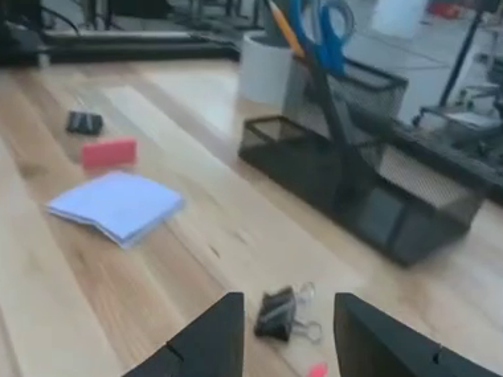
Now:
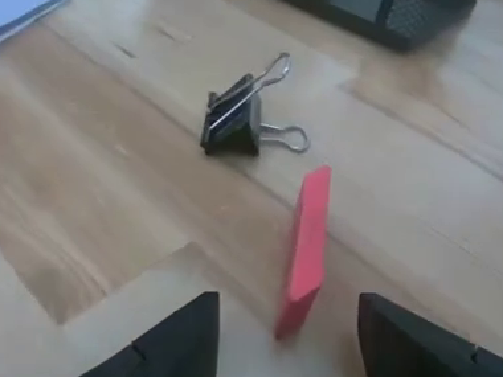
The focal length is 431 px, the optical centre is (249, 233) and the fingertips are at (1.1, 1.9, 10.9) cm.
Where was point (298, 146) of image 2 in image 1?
[315, 337]
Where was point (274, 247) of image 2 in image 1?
out of view
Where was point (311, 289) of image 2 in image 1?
out of view
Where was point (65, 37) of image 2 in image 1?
[178, 237]
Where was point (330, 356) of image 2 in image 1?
out of view
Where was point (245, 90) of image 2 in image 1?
[286, 299]
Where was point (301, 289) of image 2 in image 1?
out of view
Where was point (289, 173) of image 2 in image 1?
[305, 356]
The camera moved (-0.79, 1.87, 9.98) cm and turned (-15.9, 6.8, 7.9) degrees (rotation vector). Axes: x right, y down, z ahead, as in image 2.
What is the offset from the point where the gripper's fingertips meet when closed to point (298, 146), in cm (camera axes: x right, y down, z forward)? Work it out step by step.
Match in image 1: (315, 337)
Lens distortion: small
Corrected for the turn = (315, 337) rotated by (15.9, -6.8, -7.9) degrees = (267, 209)
Shift in y = 209 − 146 = 63 px
Pixels from centre = 209 − 233 = -24 px
Depth = (focal length × move down − pixels from centre × move ahead) ÷ shift = (431 × 1.87 − (-24) × 9.98) ÷ 63 = (805.97 − (-239.52)) ÷ 63 = 1045.49 ÷ 63 = 16.6 cm
Right of the camera = (x − centre x) × depth ÷ focal length = (298 − 249) × 16.6 ÷ 431 = 1.9 cm
Down from the camera = (y − centre y) × depth ÷ focal length = (146 − 233) × 16.6 ÷ 431 = -3.4 cm
Offset = (right, down, depth) − fingertips = (1.9, -3.4, 16.6) − (1.1, 1.9, 10.9) = (0.8, -5.3, 5.7) cm
Would closing now pinch that exact spot? no
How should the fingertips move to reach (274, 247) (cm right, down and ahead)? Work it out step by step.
Match in image 1: out of view, so can't triangulate
Depth ≈ 13.3 cm
Right of the camera = (x − centre x) × depth ÷ focal length = (274 − 249) × 13.3 ÷ 431 = 0.8 cm
Down from the camera = (y − centre y) × depth ÷ focal length = (247 − 233) × 13.3 ÷ 431 = 0.4 cm
Offset = (right, down, depth) − fingertips = (0.8, 0.4, 13.3) − (1.1, 1.9, 10.9) = (-0.3, -1.5, 2.4) cm
Would closing now pinch that exact spot? no
